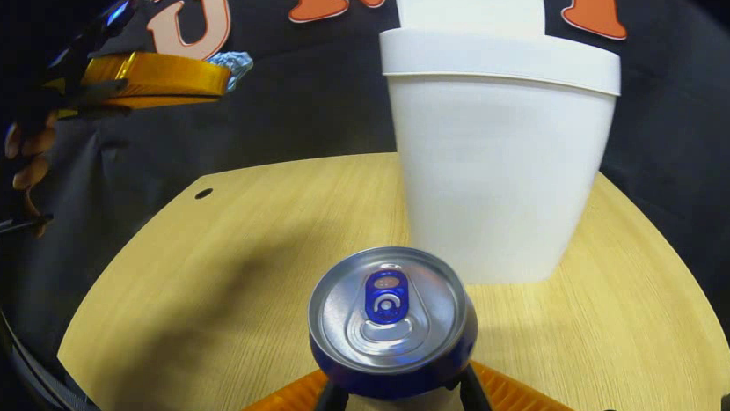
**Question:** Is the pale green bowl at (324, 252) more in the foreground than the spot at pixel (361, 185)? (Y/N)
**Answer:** not in frame

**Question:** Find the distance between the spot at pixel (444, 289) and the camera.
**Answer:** 3.4 inches

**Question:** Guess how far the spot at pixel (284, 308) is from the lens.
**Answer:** 10.7 inches

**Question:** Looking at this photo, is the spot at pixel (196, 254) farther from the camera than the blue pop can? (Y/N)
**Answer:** Y

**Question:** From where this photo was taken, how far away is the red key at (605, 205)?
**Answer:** no red key in view

